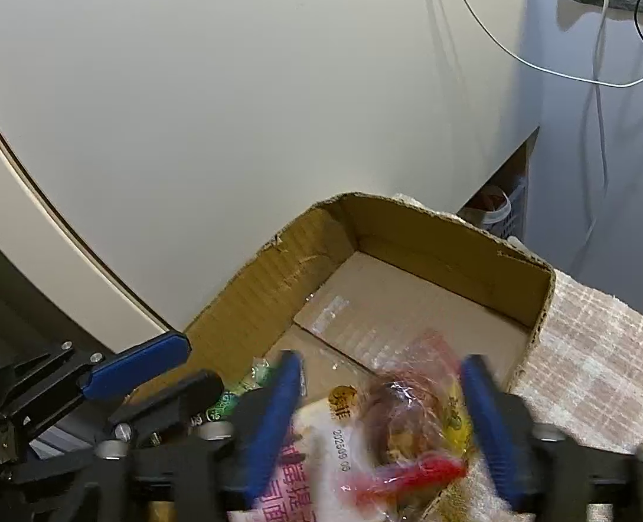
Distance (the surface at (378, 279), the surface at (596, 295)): 0.16 metres.
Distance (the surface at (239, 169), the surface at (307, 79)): 0.08 metres.
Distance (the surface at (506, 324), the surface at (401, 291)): 0.08 metres.
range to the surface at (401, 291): 0.25 metres.
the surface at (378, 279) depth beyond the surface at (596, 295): 0.07 metres.
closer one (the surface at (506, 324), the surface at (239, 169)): The surface at (506, 324).
